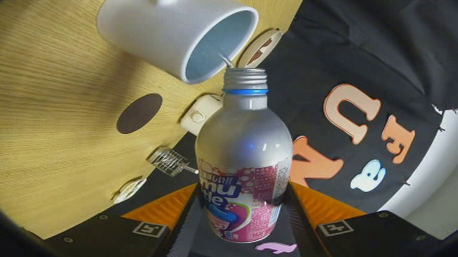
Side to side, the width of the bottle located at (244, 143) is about 60 millimetres.
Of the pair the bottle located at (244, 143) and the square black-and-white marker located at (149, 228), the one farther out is the bottle.
